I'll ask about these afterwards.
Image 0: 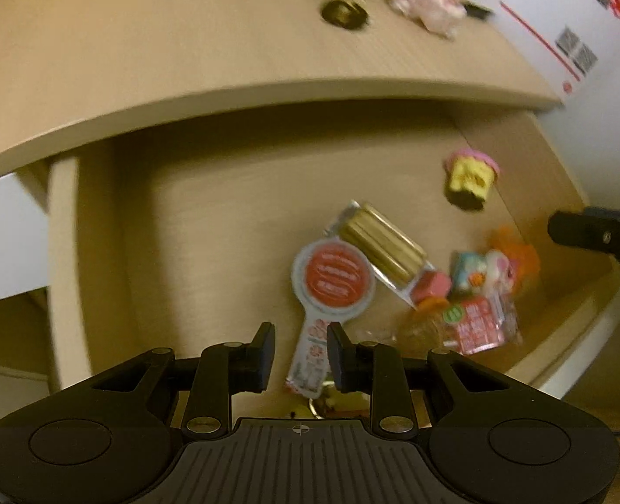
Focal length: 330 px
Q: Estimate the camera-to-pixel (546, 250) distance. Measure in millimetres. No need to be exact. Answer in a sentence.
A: The depth of pixel (546, 250) is 283 mm.
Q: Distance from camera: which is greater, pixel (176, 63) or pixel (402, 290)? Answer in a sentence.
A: Comparing pixel (402, 290) and pixel (176, 63), the more distant object is pixel (402, 290).
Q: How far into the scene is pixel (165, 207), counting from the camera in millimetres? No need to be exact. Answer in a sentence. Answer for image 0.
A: The distance between the lens and pixel (165, 207) is 251 mm.
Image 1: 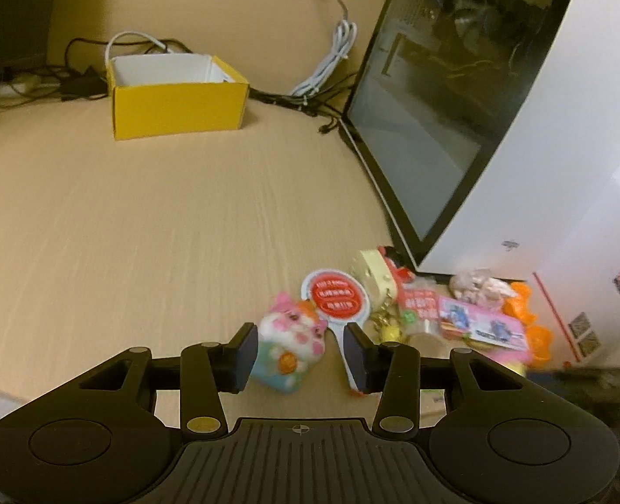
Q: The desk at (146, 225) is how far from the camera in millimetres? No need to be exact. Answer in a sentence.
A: The desk at (146, 225) lies at roughly 276 mm from the camera.
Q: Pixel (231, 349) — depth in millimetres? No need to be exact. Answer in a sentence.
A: In camera coordinates, pixel (231, 349) has a depth of 99 mm.
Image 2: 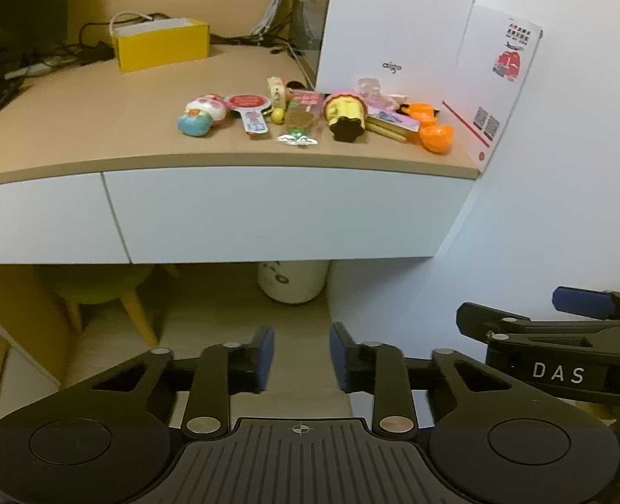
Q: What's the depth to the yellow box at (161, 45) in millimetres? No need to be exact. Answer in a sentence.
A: The range from the camera to the yellow box at (161, 45) is 495 mm.
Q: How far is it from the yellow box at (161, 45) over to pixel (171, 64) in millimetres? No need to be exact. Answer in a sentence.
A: The distance from the yellow box at (161, 45) to pixel (171, 64) is 49 mm.
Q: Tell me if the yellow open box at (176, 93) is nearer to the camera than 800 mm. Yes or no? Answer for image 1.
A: Yes.
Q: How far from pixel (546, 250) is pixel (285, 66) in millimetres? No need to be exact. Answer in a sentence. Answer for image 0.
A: The direct distance between pixel (285, 66) and pixel (546, 250) works out to 310 mm.
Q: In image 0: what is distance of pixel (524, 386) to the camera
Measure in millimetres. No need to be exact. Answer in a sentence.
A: The camera sees pixel (524, 386) at a depth of 63 mm.
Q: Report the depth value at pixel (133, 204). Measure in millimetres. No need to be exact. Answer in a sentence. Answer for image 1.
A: Looking through the camera, pixel (133, 204) is about 289 mm away.
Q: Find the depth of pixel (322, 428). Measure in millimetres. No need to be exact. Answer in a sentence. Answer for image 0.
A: Looking through the camera, pixel (322, 428) is about 60 mm away.
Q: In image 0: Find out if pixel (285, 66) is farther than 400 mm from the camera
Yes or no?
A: No.
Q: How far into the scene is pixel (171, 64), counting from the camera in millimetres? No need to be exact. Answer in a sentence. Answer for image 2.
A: The distance between the lens and pixel (171, 64) is 526 mm.
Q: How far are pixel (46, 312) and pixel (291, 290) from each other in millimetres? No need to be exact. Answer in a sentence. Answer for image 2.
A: From pixel (46, 312) to pixel (291, 290) it is 814 mm.
